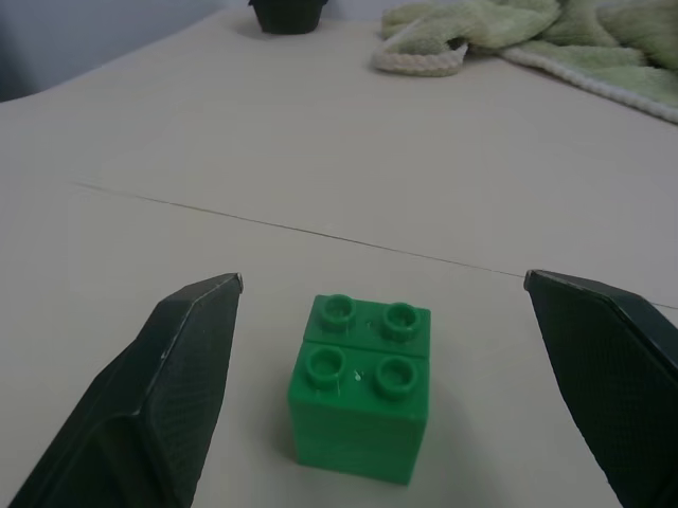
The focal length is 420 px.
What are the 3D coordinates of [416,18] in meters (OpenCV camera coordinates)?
(0.080, -0.245, 0.427)

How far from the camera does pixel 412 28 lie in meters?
0.395

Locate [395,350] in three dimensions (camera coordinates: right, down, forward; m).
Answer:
(0.014, 0.024, 0.105)

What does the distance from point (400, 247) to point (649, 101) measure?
0.264 m

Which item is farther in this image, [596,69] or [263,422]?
[596,69]

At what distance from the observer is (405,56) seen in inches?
14.30

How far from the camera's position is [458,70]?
361 mm

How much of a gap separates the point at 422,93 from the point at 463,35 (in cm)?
10.2

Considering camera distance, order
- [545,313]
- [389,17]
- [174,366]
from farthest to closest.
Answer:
[389,17], [545,313], [174,366]

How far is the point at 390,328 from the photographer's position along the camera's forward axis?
4.14 inches

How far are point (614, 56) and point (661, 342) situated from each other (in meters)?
0.416

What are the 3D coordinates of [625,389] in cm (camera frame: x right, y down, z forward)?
(4.5, 2.1, 6.5)

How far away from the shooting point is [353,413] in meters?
0.094

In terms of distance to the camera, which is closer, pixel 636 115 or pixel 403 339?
pixel 403 339

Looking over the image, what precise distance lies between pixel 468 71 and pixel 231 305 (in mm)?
355

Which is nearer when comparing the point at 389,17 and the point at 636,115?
the point at 636,115

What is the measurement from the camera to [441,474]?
0.369ft

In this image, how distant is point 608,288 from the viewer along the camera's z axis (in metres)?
0.077

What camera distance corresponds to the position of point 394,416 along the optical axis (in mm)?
92

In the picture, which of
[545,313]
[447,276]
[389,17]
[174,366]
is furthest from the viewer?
[389,17]

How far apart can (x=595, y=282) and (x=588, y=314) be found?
1.1 cm

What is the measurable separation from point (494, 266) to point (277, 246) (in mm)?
94

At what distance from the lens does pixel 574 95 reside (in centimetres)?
33.0
